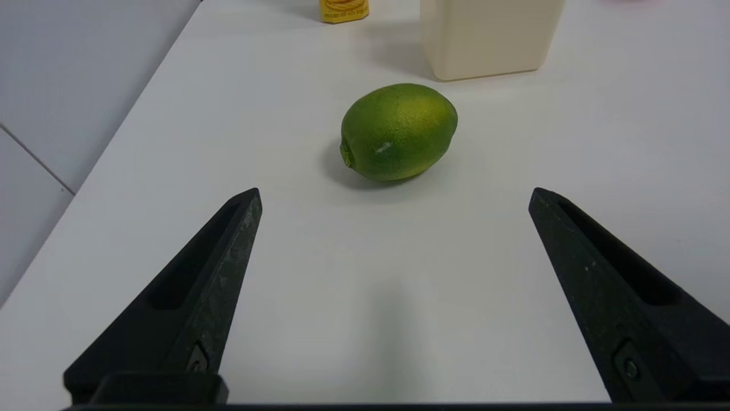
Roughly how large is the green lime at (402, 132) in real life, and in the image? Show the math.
Real size ~ 8.3 cm
Edges: (341, 132), (454, 132)
Size in the image = 454 - 341 = 113 px
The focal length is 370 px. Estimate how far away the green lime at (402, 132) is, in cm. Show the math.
Distance = focal length * real size / size in the image = 370 * 8.3 / 113 = 27.2 cm
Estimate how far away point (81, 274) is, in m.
0.27
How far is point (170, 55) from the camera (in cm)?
45.3
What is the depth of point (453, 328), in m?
0.22
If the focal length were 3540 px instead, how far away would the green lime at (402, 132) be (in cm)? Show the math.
Distance = focal length * real size / size in the image = 3540 * 8.3 / 113 = 260.0 cm
